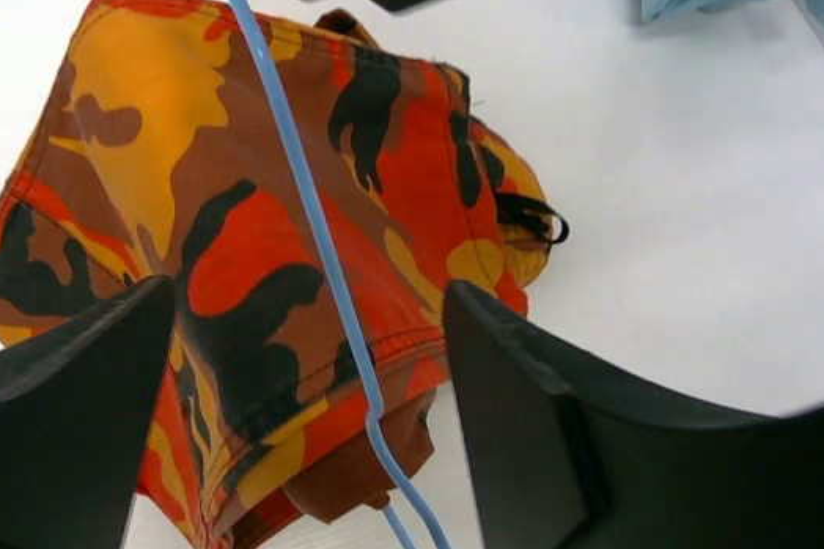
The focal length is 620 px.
distance, fingertips to the trousers seen at x=151, y=117: 5 in.
